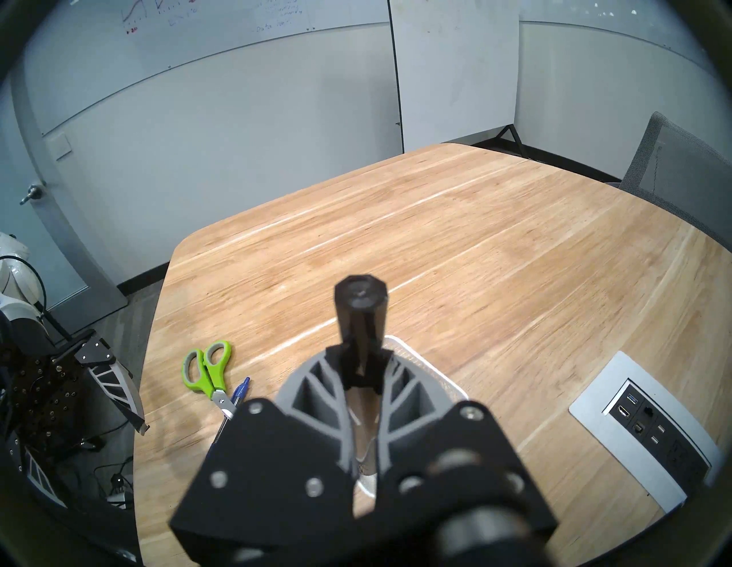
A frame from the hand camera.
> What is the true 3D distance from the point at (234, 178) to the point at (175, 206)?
about 0.42 m
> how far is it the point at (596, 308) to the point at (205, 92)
about 1.96 m
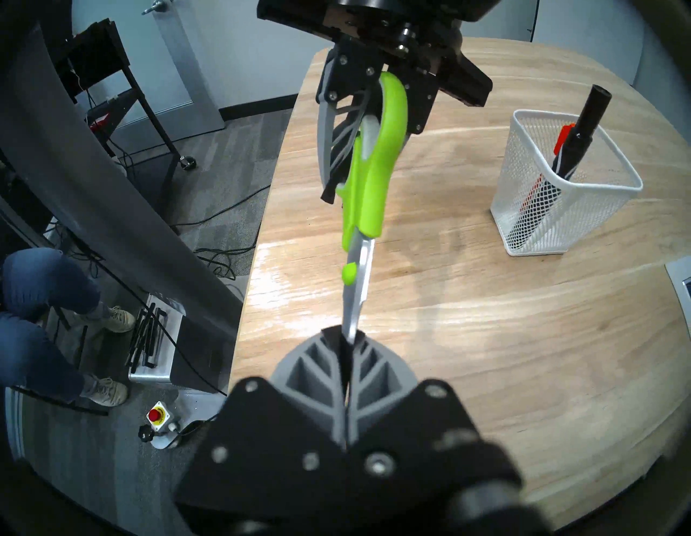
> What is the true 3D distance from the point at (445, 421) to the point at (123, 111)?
about 1.68 m
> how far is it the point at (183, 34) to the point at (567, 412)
about 2.20 m
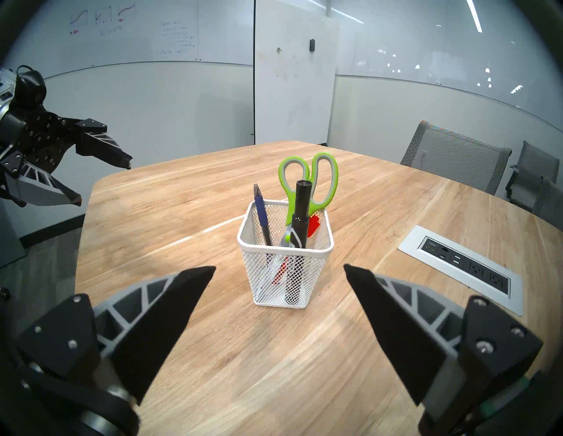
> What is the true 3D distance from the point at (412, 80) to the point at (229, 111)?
about 1.95 m
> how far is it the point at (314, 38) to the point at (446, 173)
about 2.11 m
